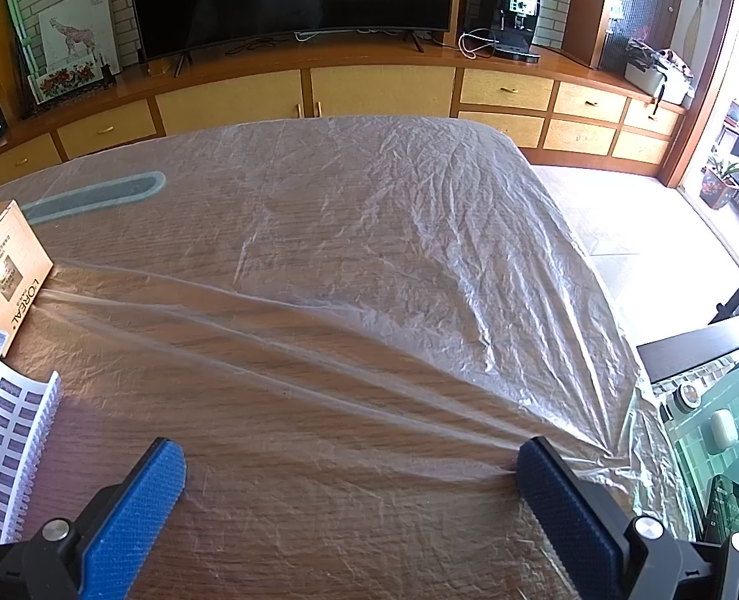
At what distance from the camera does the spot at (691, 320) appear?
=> About 1131 mm.
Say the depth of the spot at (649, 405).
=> About 121 mm.
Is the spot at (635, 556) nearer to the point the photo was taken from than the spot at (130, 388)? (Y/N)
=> Y.
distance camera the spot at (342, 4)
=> About 1221 mm.
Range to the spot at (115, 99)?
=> About 1122 mm.
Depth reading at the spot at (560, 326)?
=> About 143 mm.
